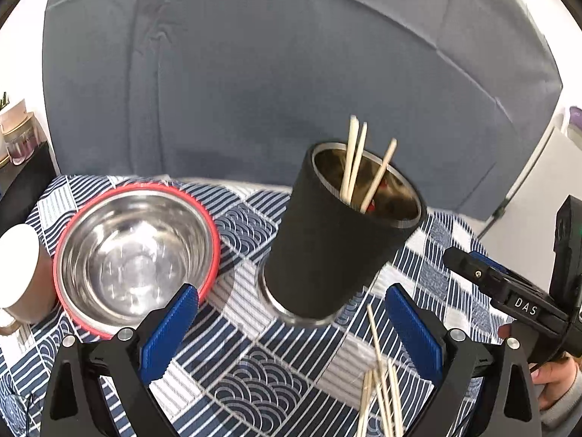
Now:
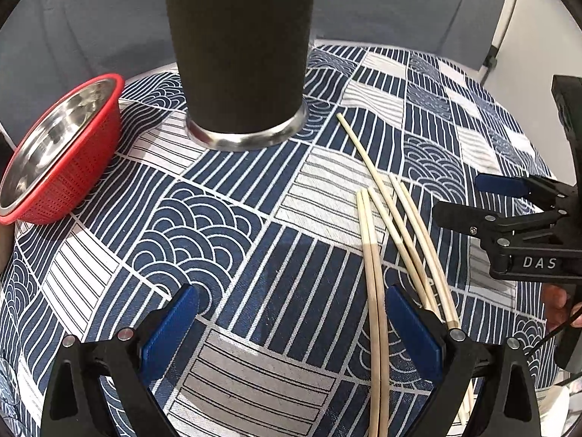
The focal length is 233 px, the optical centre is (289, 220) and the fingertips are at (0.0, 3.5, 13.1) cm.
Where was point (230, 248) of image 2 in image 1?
[288, 399]
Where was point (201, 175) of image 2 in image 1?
[271, 343]
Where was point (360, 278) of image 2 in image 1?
[354, 422]
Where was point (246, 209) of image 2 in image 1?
[300, 377]
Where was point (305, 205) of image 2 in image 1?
[335, 378]
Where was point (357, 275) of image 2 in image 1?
[353, 420]
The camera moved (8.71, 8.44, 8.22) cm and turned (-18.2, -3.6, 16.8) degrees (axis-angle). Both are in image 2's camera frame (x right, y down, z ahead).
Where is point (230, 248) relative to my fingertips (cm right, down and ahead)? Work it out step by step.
In image 1: (288, 399)
Lens distortion: too large to triangulate
Depth ≈ 13.6 cm
Right of the camera = (x − centre x) × depth / focal length = (230 − 289) × 13.6 / 233 = -3.4 cm
Down from the camera = (y − centre y) × depth / focal length = (248 − 220) × 13.6 / 233 = 1.6 cm
From the fingertips = (right, down, depth) − fingertips = (-3.4, 1.6, 13.6) − (0.0, 3.5, 13.1) = (-3.4, -1.9, 0.5) cm
Between the fingers? maybe
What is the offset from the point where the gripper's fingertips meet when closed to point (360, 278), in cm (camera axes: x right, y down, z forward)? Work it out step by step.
In image 1: (354, 422)
Lens distortion: too large to triangulate
Depth ≈ 13.2 cm
Right of the camera ≈ 4.2 cm
Down from the camera ≈ 3.5 cm
From the fingertips = (right, down, depth) − fingertips = (4.2, 3.5, 13.2) − (0.0, 3.5, 13.1) = (4.2, 0.0, 0.1) cm
Between the fingers? maybe
